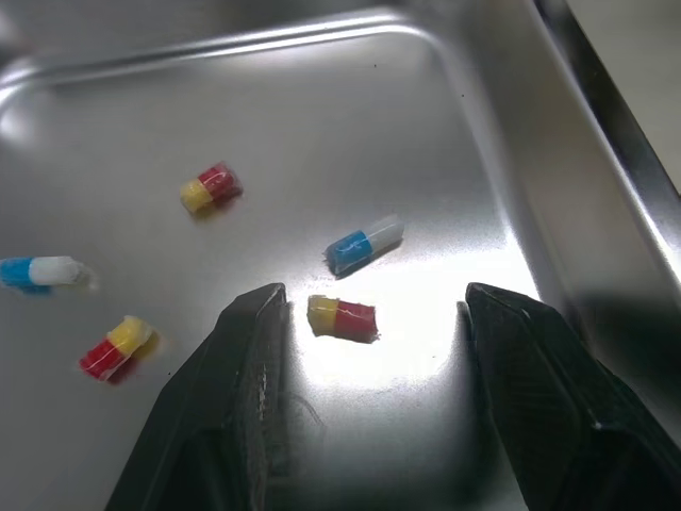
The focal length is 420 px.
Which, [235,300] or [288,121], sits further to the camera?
[288,121]

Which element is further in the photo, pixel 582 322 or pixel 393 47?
pixel 393 47

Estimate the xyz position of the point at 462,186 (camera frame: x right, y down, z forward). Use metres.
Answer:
(0.035, -0.020, 0.122)

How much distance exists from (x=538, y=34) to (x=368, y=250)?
7.7 centimetres

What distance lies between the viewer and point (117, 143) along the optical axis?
137mm

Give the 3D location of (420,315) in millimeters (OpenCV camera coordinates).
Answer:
(20, 15, 106)

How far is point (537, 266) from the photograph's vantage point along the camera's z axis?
10.9cm

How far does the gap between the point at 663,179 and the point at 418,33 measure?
0.096 m

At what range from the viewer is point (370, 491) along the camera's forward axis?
90mm

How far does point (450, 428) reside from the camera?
94 mm

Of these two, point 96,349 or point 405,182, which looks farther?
point 405,182

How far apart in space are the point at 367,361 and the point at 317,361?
0.012m

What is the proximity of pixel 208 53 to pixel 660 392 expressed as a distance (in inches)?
6.52

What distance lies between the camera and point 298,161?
130 mm

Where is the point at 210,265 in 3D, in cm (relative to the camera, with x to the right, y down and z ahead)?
(-3.6, 0.3, 11.5)

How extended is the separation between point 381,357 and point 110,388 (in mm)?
67

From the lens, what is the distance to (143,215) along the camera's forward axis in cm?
12.4

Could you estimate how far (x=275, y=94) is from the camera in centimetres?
14.3

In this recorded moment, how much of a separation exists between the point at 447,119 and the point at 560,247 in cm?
5.5

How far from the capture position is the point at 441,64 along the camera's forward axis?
0.144 m

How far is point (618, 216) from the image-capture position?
0.094 metres
